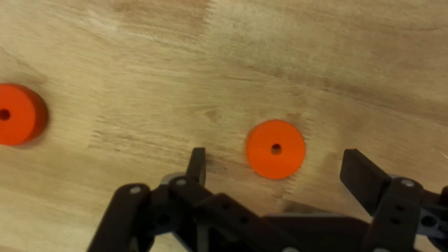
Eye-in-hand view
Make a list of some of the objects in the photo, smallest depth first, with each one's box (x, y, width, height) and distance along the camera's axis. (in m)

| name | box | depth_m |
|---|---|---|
| orange round disc | [0, 84, 48, 62] | 0.150 |
| orange round disc | [246, 120, 59, 59] | 0.164 |

